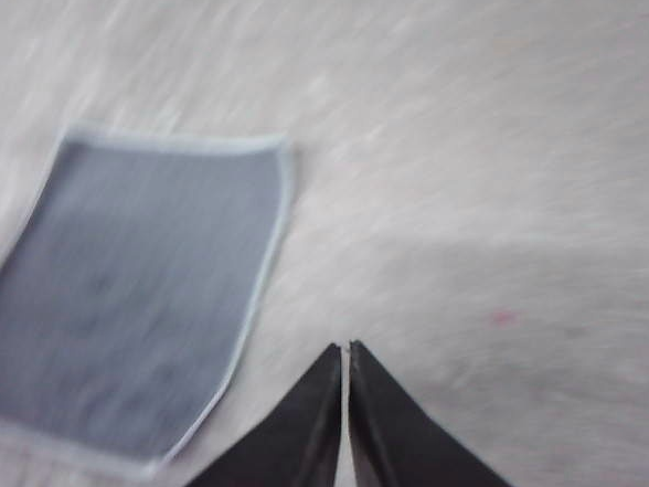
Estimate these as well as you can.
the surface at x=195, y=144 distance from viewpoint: 42.1 centimeters
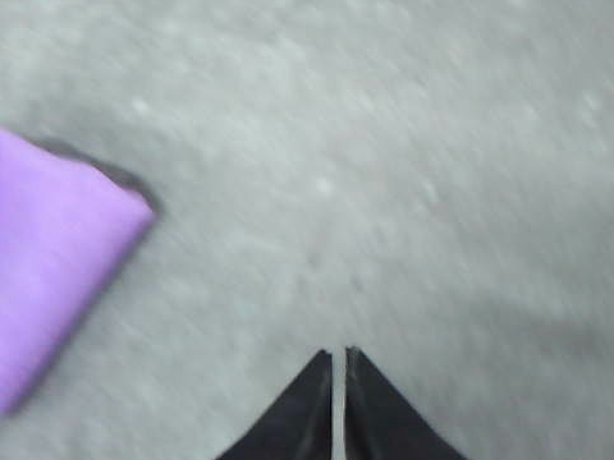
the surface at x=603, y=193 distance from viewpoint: 25.6 centimeters
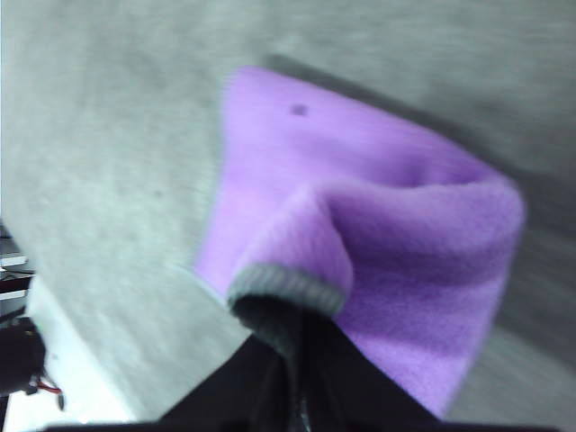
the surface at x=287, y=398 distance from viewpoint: 9.4 centimeters
